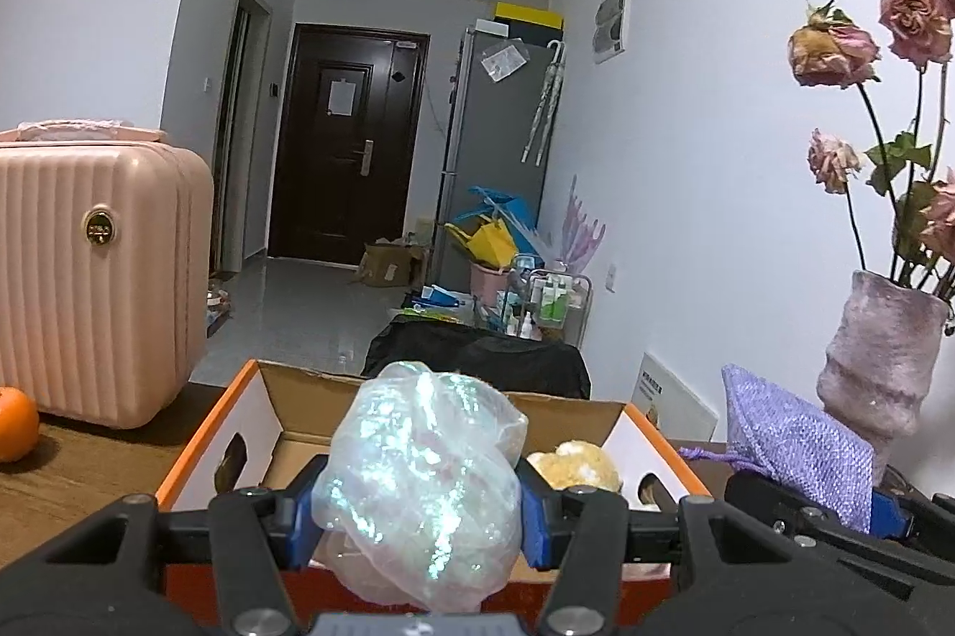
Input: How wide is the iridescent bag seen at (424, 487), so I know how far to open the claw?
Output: It's about 4.4 centimeters across.
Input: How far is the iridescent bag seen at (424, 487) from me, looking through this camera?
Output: It's about 11.1 centimeters away.
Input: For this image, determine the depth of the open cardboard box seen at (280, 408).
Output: I'd estimate 44.0 centimeters.
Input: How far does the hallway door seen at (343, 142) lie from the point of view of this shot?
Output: Estimated at 443.9 centimeters.
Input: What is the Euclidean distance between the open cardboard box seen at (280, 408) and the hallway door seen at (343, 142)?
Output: Roughly 439.5 centimeters.
